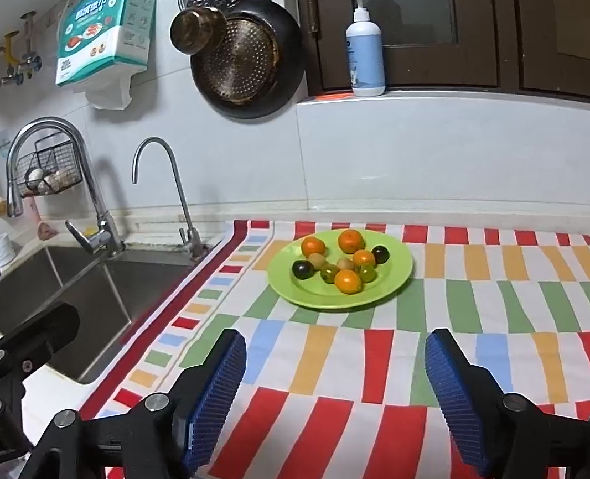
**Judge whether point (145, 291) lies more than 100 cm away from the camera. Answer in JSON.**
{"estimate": false}

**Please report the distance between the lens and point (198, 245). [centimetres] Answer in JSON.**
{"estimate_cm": 67.3}

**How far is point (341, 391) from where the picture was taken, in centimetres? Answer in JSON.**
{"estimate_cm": 32.0}

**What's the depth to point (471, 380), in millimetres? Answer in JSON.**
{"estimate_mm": 80}

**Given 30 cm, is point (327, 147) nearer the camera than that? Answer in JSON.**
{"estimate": false}

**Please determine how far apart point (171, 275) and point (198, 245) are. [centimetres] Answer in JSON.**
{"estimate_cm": 8.5}

